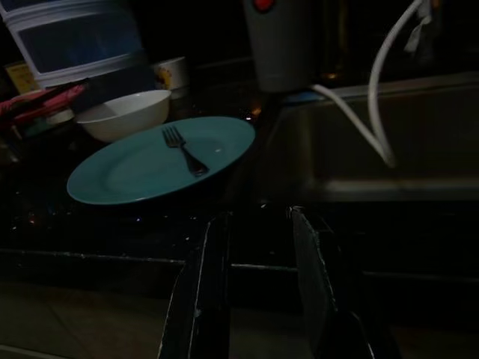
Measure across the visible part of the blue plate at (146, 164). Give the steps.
Real size: about 18.7 cm
Edges: (68, 191), (253, 129)
Apparent size = sqrt((253 - 68)^2 + (191 - 129)^2) = 195 px
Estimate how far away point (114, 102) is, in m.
0.526
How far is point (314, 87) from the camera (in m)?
0.460
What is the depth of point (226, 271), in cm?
7.5
